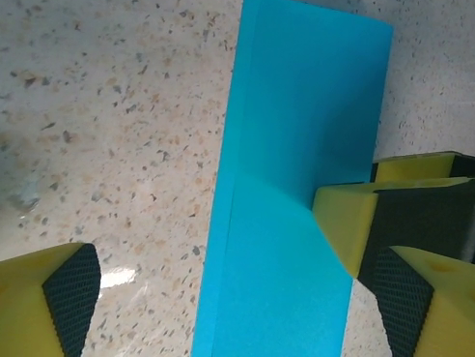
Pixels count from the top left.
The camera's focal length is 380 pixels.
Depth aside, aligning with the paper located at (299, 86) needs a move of 0.03 m right and 0.01 m up.
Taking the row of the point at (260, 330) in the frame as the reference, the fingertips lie above it.
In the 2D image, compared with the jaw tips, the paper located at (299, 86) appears higher.
